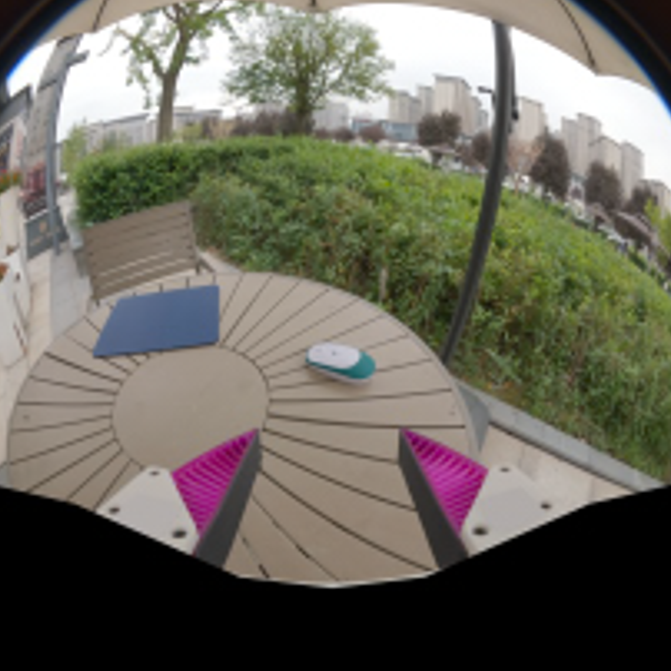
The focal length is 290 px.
In this image, the depth of the spot at pixel (x=536, y=383) is roughly 129 centimetres.
Subtracting the depth of the spot at pixel (x=274, y=406) from that of the spot at pixel (x=164, y=157) gives 202 centimetres.
The spot at pixel (x=164, y=157) and the spot at pixel (x=327, y=247) sit about 241 centimetres from each other.
The spot at pixel (x=400, y=423) lies at a distance from the spot at pixel (x=220, y=200) of about 257 centimetres.
Comparing how far the spot at pixel (x=400, y=423) and the spot at pixel (x=579, y=357) are from the camera, the farther is the spot at pixel (x=579, y=357).
When the spot at pixel (x=220, y=200) and the spot at pixel (x=327, y=247) are compared by distance to the camera, the closer is the spot at pixel (x=327, y=247).
The distance from the spot at pixel (x=536, y=383) to the spot at pixel (x=579, y=357) is 31 centimetres.
